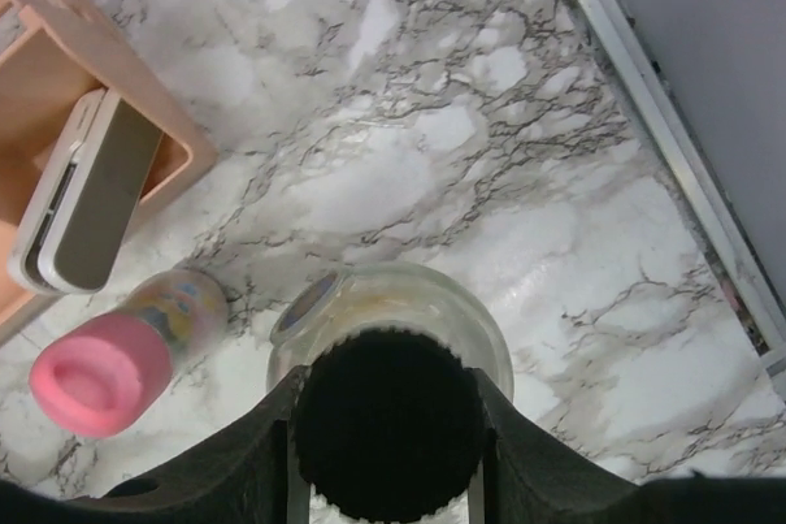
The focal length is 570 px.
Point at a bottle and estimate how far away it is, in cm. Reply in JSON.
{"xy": [103, 369], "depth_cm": 20.5}
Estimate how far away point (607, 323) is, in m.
0.343
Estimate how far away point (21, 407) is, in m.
0.339
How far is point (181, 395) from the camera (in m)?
0.342
